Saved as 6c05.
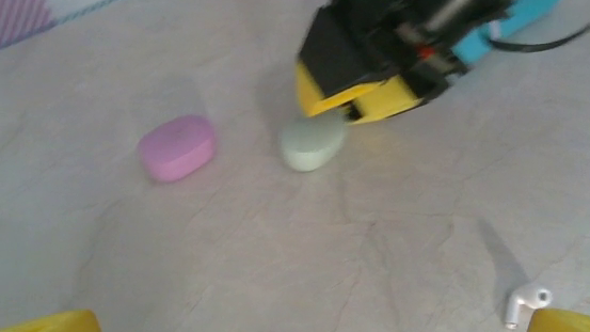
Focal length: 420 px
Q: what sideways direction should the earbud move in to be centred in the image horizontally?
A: Left
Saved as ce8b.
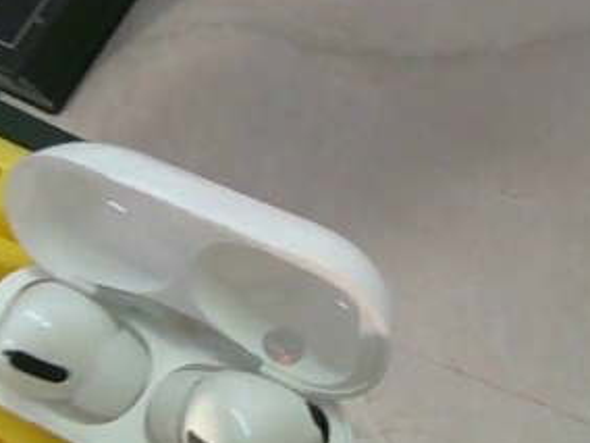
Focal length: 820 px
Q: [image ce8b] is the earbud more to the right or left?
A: Left
